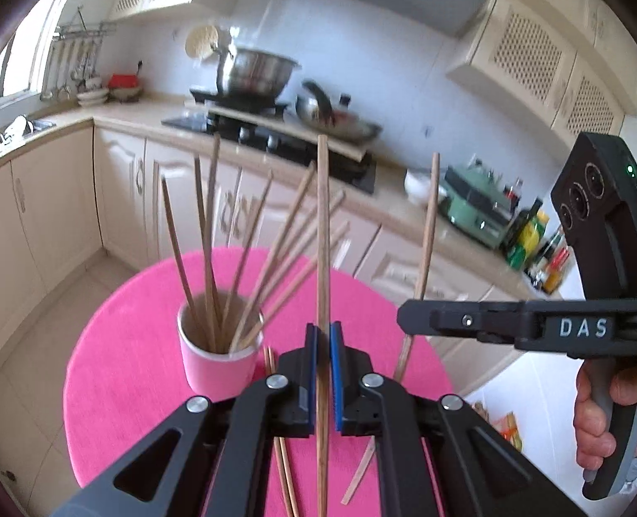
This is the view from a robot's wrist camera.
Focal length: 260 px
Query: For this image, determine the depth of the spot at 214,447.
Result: Approx. 55 millimeters
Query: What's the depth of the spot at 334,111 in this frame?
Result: Approx. 647 millimeters
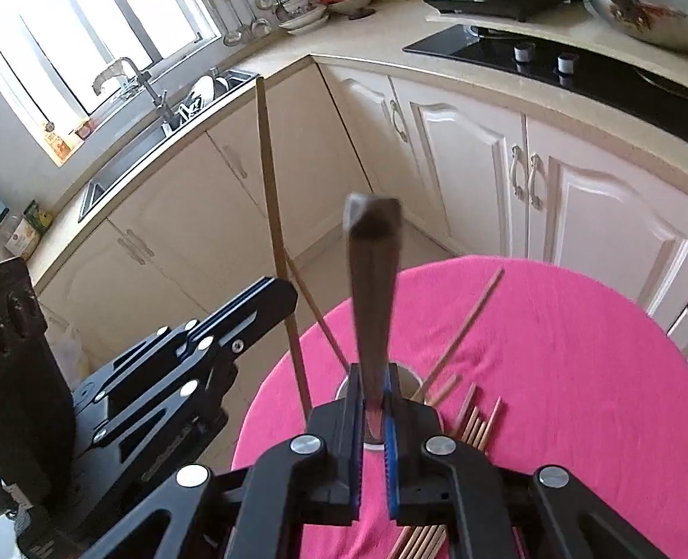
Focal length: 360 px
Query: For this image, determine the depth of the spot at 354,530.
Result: Approx. 311 millimeters
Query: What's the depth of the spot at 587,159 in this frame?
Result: Approx. 463 millimeters
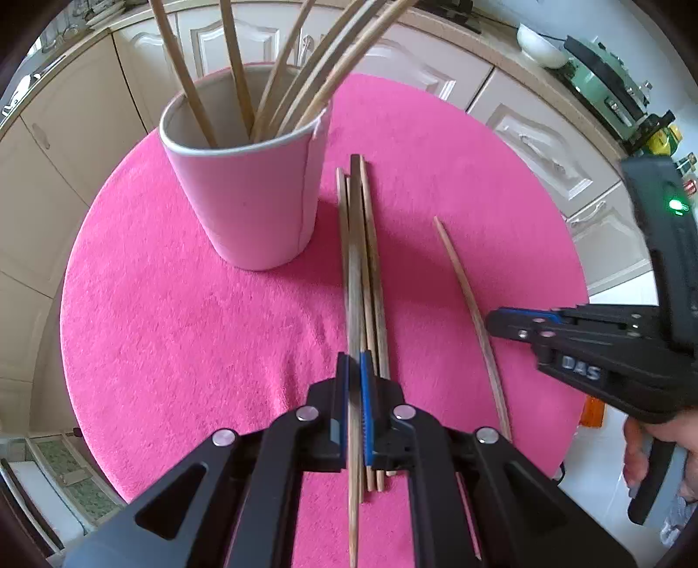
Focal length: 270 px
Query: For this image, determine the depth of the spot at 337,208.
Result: Approx. 196 millimeters
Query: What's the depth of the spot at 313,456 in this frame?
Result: Approx. 66 millimeters
